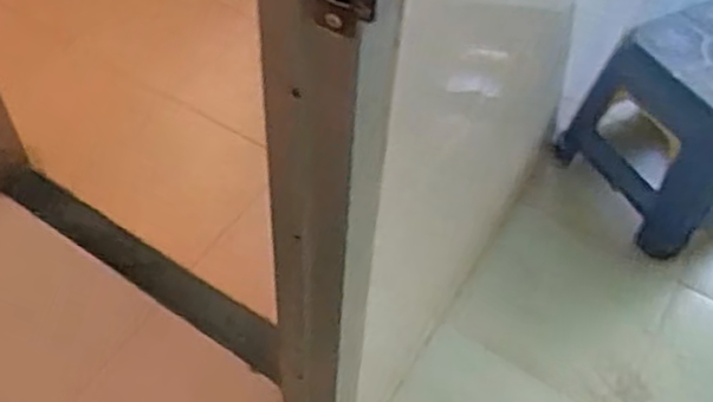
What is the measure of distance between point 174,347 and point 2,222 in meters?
0.41

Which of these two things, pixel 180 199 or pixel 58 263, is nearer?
pixel 58 263

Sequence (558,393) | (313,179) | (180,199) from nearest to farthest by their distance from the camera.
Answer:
(313,179) < (558,393) < (180,199)

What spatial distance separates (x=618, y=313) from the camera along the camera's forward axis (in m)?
1.36

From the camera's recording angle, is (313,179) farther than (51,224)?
No

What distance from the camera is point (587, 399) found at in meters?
1.28

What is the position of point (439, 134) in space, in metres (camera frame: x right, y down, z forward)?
(0.149, -0.123, 1.407)

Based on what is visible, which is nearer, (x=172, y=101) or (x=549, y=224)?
(x=549, y=224)

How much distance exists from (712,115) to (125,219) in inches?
42.26

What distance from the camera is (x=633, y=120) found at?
5.105ft

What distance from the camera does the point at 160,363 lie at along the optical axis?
1236mm

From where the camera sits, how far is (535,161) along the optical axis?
1.56m

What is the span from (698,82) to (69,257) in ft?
3.59

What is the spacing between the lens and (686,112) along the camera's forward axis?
1288 millimetres

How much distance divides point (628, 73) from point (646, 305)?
39.9cm

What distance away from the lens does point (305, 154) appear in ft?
1.81

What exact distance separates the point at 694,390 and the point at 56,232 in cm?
110.8

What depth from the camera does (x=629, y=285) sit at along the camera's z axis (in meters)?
1.38

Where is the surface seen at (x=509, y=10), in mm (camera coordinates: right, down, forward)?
(270, -340, 1364)

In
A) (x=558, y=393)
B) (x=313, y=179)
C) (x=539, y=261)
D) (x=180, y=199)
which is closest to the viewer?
(x=313, y=179)

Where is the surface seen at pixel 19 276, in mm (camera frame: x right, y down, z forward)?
(-576, 128, 1302)

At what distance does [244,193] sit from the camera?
5.007ft

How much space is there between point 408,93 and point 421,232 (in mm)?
239
